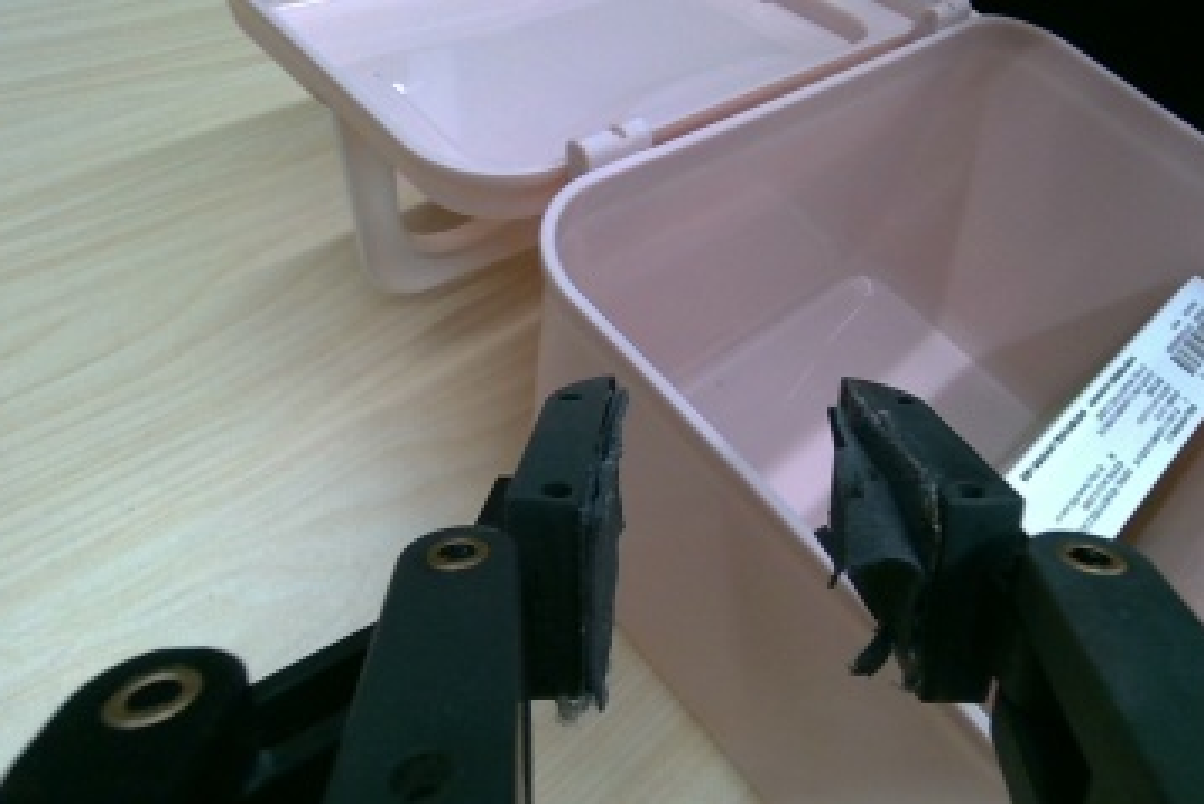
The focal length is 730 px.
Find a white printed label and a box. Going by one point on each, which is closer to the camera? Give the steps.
White printed label: pixel (1084, 476), depth ~ 18.7 cm
Box: pixel (909, 210), depth ~ 31.0 cm
Comparison: 18.7 < 31.0
Closer to the camera: white printed label
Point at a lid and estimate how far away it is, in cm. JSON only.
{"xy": [479, 85], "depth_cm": 22.6}
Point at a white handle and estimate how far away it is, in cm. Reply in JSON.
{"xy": [411, 260], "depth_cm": 25.9}
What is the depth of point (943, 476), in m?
0.080
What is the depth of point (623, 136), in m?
0.169
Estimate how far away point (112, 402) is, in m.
0.242
